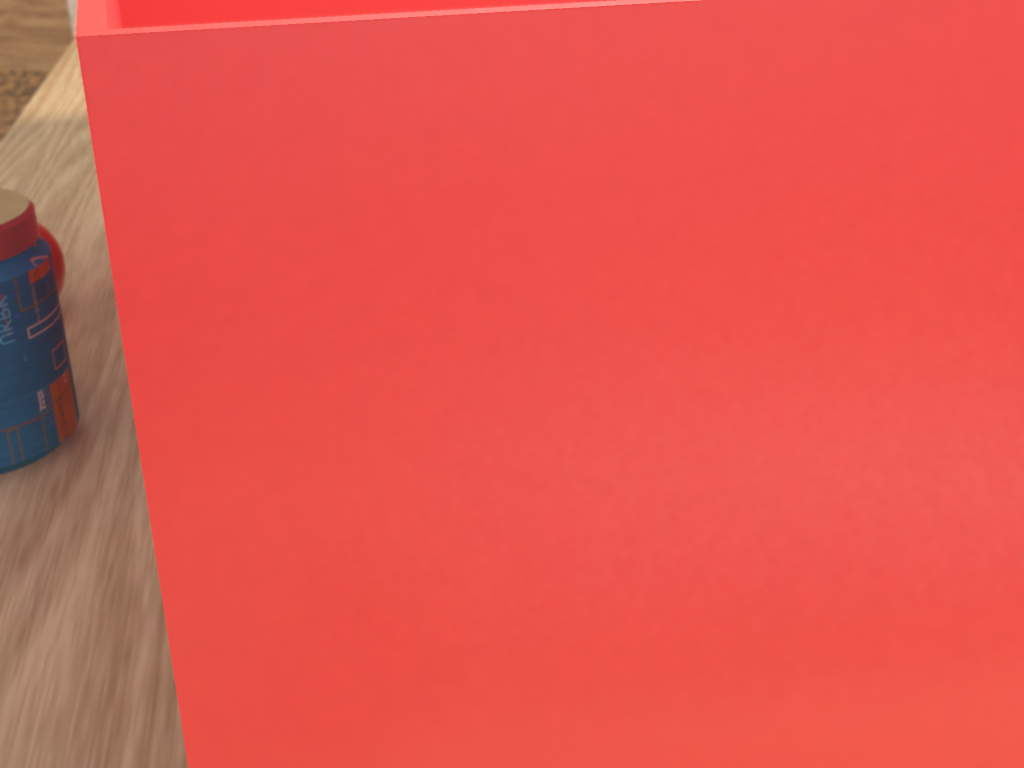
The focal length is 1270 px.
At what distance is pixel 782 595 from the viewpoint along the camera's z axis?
0.956 ft

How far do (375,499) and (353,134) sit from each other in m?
0.07

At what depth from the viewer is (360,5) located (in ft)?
2.60

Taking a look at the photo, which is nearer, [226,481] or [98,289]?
[226,481]

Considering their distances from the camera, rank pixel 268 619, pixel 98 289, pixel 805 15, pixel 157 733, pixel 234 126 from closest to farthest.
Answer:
pixel 234 126 < pixel 805 15 < pixel 268 619 < pixel 157 733 < pixel 98 289

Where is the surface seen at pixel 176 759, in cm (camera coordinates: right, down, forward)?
(-9.7, 10.9, 36.6)

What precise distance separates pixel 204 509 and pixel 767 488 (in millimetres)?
120

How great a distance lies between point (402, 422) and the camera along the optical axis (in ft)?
0.80

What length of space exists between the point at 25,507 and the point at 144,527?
0.171 feet

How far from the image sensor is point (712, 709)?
0.30 metres

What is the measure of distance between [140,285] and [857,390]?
15.0 cm

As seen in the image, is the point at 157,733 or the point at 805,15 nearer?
the point at 805,15

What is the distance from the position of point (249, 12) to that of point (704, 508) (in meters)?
0.60

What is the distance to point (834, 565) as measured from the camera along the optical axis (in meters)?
0.29

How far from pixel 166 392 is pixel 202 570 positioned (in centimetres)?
3.9

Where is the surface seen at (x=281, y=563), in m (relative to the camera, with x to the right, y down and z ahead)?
(-0.045, 0.035, 0.249)

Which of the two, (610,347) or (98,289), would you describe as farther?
(98,289)

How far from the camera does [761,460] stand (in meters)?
0.27

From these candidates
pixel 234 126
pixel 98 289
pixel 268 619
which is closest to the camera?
pixel 234 126

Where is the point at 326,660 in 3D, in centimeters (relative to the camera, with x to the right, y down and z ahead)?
(-3.8, 5.7, 26.2)

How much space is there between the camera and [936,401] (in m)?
0.28

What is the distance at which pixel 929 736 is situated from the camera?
12.88 inches

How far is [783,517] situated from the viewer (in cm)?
28.2
